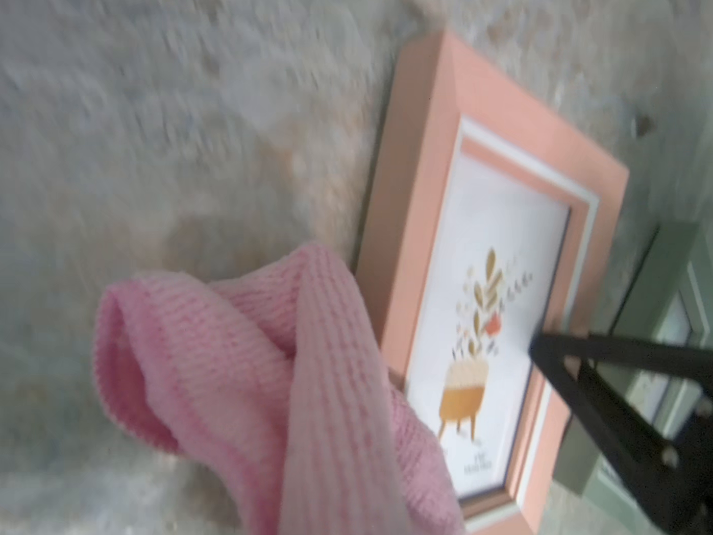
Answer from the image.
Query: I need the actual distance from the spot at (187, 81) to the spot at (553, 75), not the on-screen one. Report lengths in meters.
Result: 0.164m.
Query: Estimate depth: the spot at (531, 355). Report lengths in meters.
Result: 0.176m.
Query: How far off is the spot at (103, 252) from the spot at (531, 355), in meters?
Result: 0.183m.
